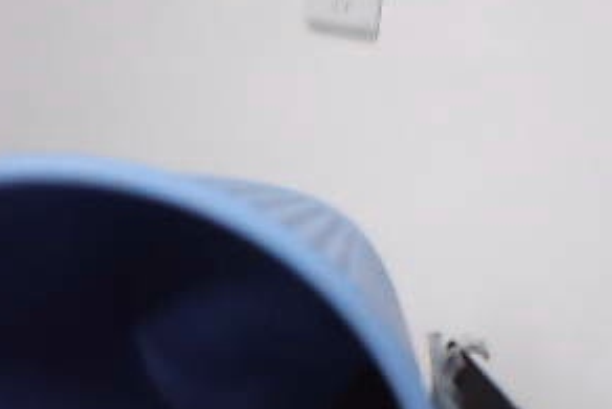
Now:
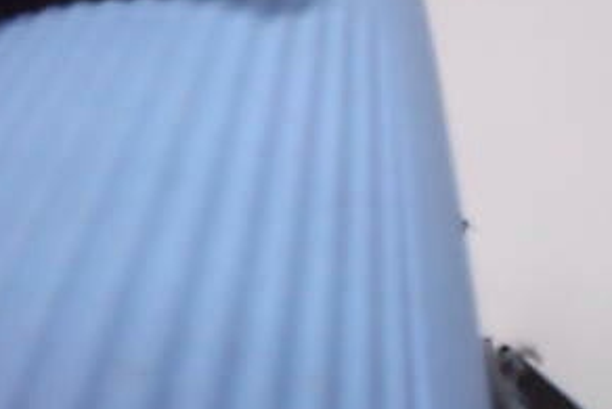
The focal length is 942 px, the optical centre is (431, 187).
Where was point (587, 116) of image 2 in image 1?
[570, 201]
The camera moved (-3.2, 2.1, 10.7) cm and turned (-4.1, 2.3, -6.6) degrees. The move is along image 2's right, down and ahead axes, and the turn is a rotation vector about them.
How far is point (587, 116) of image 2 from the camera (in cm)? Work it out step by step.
Same point in image 1: (570, 201)
Lens distortion: small
Corrected for the turn = (570, 201) rotated by (4.1, -2.3, 6.6) degrees = (533, 147)
Parallax in x = 533 - 587 = -54 px
Pixels from centre = 533 - 431 = 102 px
Depth = (focal length * move right - pixels from centre * move ahead) / parallax = (942 * (-3.2) - 102 * 10.7) / (-54) = (-3014.4 - 1091.4) / (-54) = -4105.8 / (-54) = 76.0 cm
